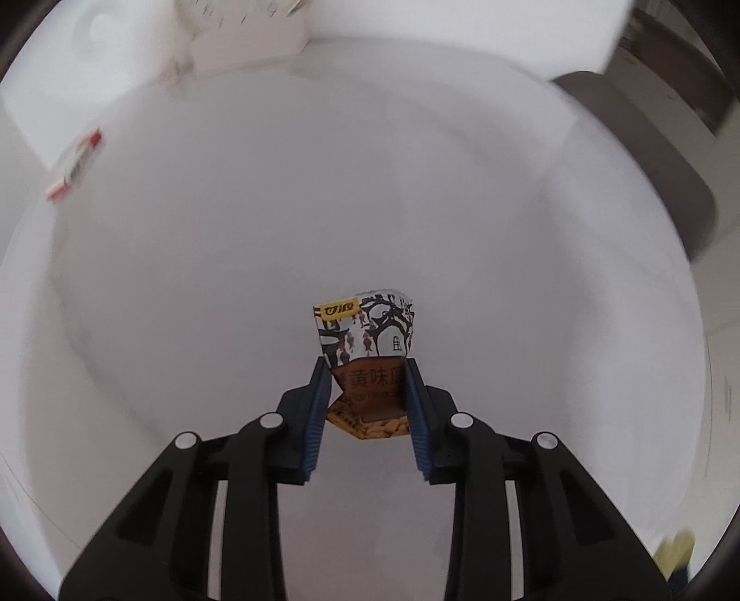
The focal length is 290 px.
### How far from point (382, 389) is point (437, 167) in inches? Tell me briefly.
Just about 7.0 inches.

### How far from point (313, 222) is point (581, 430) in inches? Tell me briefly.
Just about 9.1 inches.

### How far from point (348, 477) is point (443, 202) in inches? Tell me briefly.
Just about 7.3 inches.

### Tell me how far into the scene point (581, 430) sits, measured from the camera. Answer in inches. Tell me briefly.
Maybe 5.3 inches.

